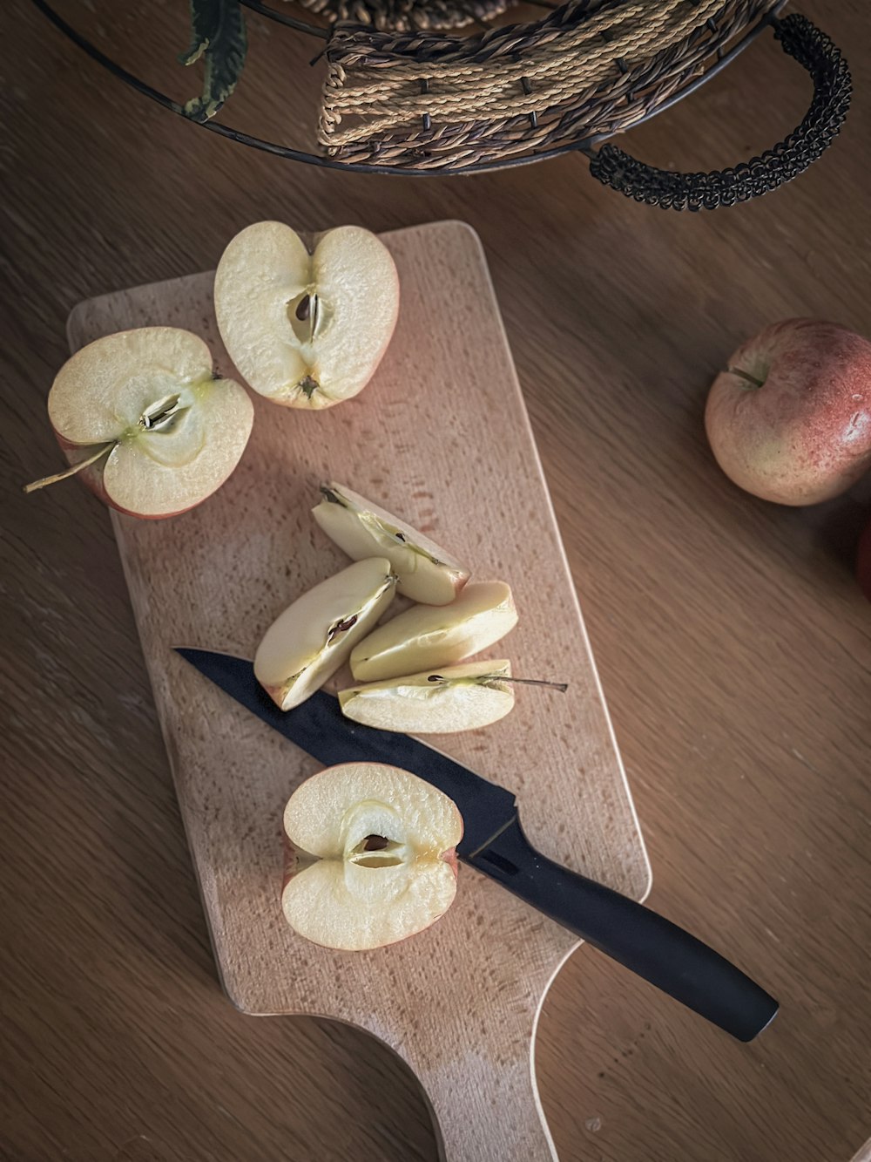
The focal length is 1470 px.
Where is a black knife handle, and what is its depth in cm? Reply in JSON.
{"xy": [631, 935], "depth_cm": 52.5}
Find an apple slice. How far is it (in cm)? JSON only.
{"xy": [149, 419], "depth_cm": 51.5}
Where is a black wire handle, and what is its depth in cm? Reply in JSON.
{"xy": [759, 166], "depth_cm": 49.7}
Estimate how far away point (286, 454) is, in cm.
55.4
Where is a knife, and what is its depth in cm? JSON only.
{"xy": [516, 853], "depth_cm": 53.2}
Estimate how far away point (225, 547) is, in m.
0.549
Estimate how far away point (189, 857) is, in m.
0.561
